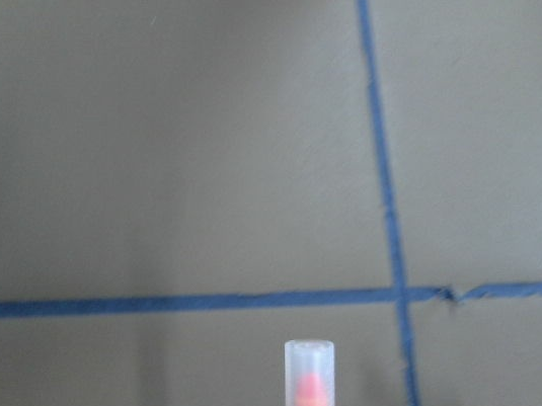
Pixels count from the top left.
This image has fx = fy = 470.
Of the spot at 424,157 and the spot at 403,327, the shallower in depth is the spot at 403,327.
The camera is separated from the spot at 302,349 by 0.153 metres.
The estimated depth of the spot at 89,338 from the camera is 0.291 metres.
